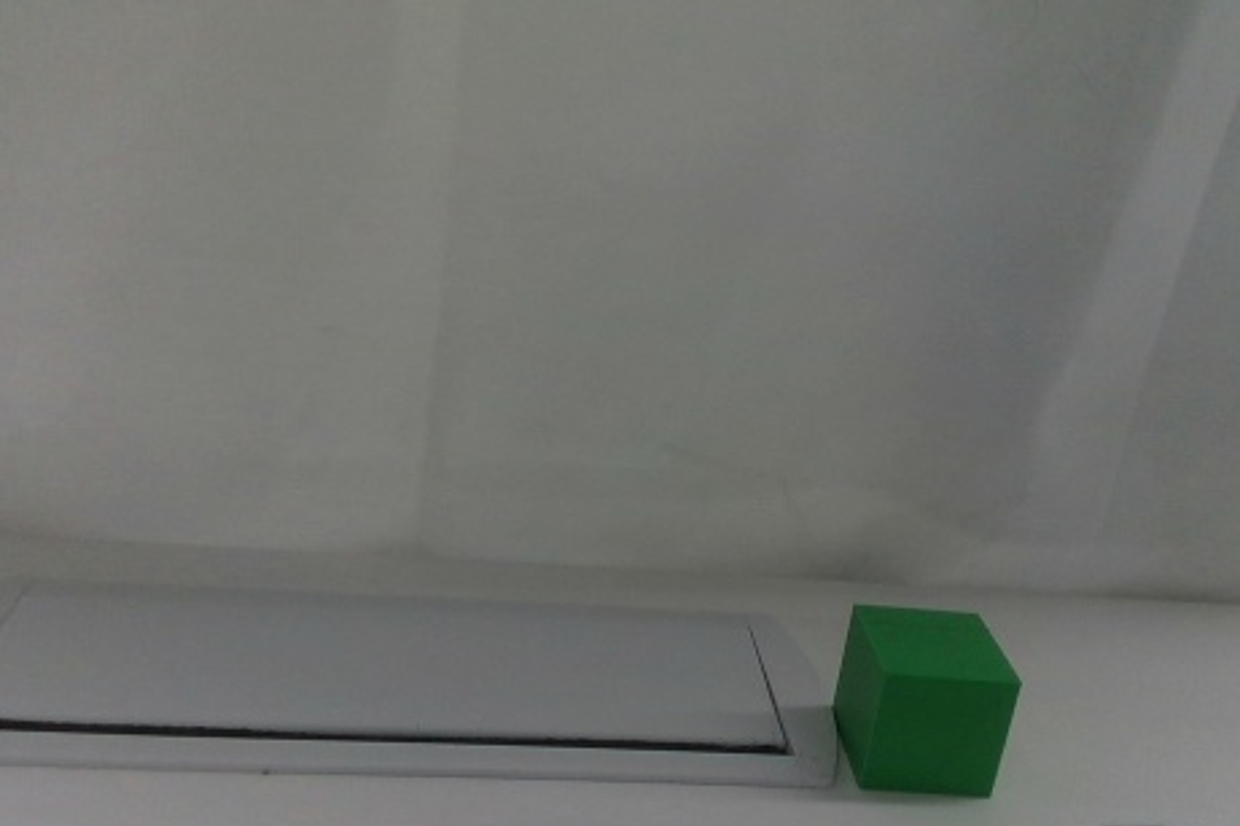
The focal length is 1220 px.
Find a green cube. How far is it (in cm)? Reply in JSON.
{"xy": [923, 703], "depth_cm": 42.5}
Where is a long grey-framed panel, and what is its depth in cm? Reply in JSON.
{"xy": [348, 671], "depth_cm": 46.4}
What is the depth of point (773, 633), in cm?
52.4
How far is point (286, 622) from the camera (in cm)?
49.2
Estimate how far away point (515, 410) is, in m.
0.548
